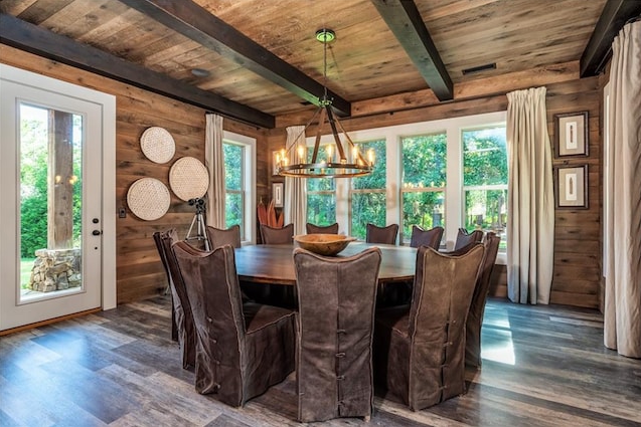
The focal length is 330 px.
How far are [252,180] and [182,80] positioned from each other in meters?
1.88

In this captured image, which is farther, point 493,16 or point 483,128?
point 483,128

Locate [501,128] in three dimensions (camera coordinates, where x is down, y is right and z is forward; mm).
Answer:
(-1070, 2266, 4099)

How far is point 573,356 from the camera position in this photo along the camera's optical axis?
2.44 m

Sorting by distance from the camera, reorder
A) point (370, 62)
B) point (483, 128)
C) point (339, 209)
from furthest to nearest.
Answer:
point (339, 209) > point (483, 128) > point (370, 62)

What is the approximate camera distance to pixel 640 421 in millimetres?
1687

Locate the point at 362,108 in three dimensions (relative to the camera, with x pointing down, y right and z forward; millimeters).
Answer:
(-1561, 624, 4843)

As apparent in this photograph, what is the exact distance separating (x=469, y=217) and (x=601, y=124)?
5.42ft

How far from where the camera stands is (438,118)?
438cm

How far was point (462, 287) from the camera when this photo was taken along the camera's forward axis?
1767 mm

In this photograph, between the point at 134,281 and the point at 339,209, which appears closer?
the point at 134,281

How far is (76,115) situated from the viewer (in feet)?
10.9

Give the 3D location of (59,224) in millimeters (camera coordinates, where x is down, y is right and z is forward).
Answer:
(109, -2563, 3226)

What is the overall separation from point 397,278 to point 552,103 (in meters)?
3.29

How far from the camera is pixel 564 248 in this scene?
3740mm

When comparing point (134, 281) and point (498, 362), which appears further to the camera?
point (134, 281)

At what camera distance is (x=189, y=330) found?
2.28 m

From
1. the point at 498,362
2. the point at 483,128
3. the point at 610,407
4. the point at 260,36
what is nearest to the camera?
the point at 610,407

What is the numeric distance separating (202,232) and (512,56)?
4202 millimetres

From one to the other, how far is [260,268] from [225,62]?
244 centimetres

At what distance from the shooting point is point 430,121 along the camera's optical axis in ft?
14.5

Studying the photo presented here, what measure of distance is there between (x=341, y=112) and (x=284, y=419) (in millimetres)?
4017

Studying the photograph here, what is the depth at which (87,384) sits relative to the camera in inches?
81.7
